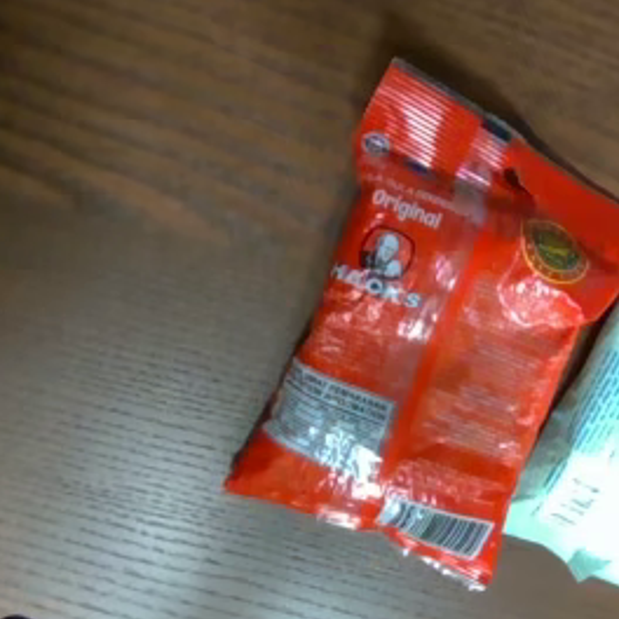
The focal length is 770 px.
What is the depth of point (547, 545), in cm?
30.6
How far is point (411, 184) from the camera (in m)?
0.255
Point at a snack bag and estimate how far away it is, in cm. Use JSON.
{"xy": [488, 249], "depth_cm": 25.8}
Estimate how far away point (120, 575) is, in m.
0.310
